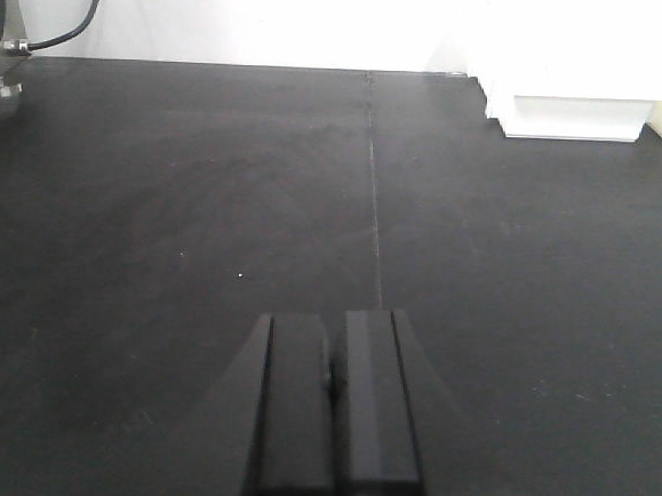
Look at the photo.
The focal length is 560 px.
**Question:** What depth does the camera see the spot at pixel [553, 135] at?
A) 56.1 cm
B) 97.0 cm
**Answer:** A

**Question:** Estimate the camera's range to the spot at pixel [502, 393].
A) 20.6 cm
B) 30.4 cm
C) 44.7 cm
**Answer:** B

**Question:** Tell me if the spot at pixel [500, 93] is beyond 130 cm from the camera.
A) No
B) Yes
**Answer:** A

**Question:** What is the depth separation between the spot at pixel [140, 289] and the spot at pixel [184, 176], the farther of the two?
A) 12.0 cm
B) 6.3 cm
C) 3.3 cm
**Answer:** A

**Question:** depth check: the spot at pixel [34, 317] vs the spot at pixel [595, 154], which is farther
A) the spot at pixel [34, 317]
B) the spot at pixel [595, 154]
**Answer:** B

**Question:** Calculate the distance from the spot at pixel [34, 317] to the spot at pixel [140, 289].
A) 26.3 cm
B) 6.0 cm
C) 16.1 cm
D) 9.9 cm
**Answer:** B

